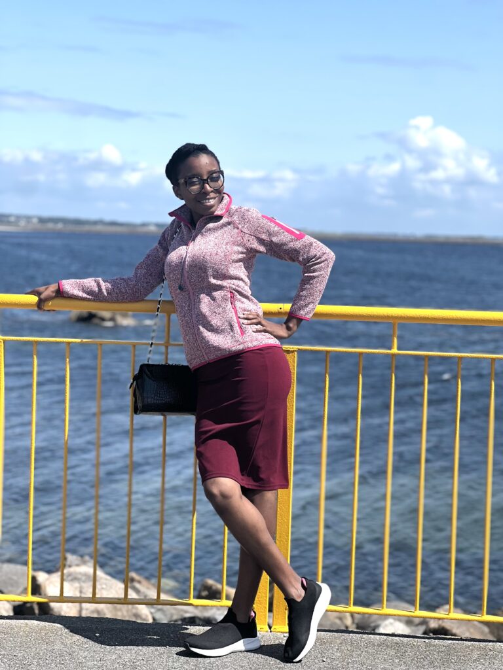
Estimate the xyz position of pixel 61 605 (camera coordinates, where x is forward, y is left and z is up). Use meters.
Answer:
(7.93, 1.59, -2.26)

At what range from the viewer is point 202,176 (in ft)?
12.7

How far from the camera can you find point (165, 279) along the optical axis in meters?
4.14

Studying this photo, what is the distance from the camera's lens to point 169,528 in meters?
12.7

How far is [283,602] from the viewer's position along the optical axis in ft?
14.2

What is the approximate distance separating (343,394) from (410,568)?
12.0 meters

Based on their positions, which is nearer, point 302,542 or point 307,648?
point 307,648

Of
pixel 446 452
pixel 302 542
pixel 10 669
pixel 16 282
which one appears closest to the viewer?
pixel 10 669

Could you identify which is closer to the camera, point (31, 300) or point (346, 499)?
point (31, 300)

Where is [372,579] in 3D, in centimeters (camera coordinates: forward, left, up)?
(1127, -144, -291)

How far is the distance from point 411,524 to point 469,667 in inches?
392

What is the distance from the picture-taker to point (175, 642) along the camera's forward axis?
4.05 metres

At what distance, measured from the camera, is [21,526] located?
484 inches

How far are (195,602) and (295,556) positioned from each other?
7740mm

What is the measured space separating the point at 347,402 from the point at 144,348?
10.8 meters

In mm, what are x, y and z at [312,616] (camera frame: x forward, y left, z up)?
(3855, -249, -1144)

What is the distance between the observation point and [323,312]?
13.8 feet

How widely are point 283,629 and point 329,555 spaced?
8099 mm

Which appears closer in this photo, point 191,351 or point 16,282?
point 191,351

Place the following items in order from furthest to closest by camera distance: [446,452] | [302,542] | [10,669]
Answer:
1. [446,452]
2. [302,542]
3. [10,669]

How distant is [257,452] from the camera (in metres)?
3.86

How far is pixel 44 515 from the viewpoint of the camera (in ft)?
41.7

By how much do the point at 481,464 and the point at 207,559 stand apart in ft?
23.2
